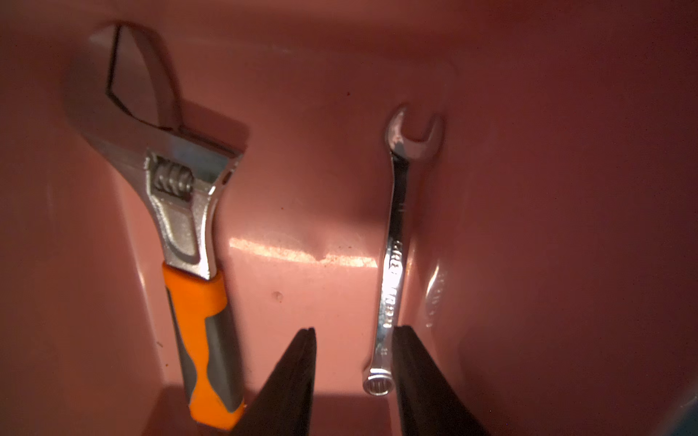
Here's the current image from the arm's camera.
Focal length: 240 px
- depth from camera for the surface at (x=166, y=265)
- 100 mm
- Taking the surface at (x=242, y=99) as the reference, how far behind it is the slim silver wrench at pixel (x=392, y=256) in depth?
- 23 mm
- As seen in the photo, which lies farther from the camera: the surface at (x=317, y=308) or the surface at (x=107, y=80)?
- the surface at (x=317, y=308)
- how far is it the slim silver wrench at pixel (x=392, y=256) to the orange handle at pixel (x=195, y=314)
- 91 mm
- Range to the orange handle at pixel (x=195, y=314)?
- 106 mm
- From this vantage point, how far off is the surface at (x=61, y=301)?
- 85 mm
- Tell me the distance from the viewpoint to the surface at (x=80, y=136).
- 84 mm
